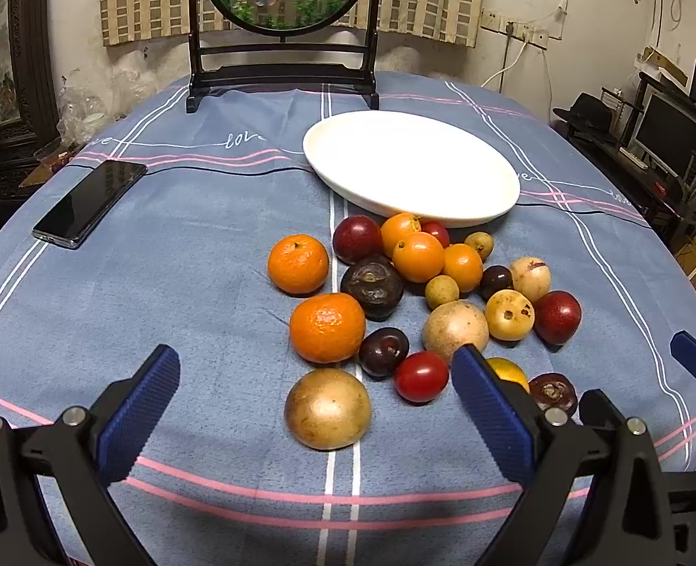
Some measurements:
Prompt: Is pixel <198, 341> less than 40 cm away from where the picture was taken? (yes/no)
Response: yes

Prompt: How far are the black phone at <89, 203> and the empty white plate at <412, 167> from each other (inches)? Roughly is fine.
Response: Looks like 15 in.

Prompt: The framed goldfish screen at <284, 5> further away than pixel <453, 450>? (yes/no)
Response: yes

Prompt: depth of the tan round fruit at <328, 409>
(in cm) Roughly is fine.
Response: Roughly 16 cm from the viewpoint.

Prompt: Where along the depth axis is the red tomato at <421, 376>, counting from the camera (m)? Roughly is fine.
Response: I'd say 0.18 m.

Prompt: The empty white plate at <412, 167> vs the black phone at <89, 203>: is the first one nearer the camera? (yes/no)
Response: no

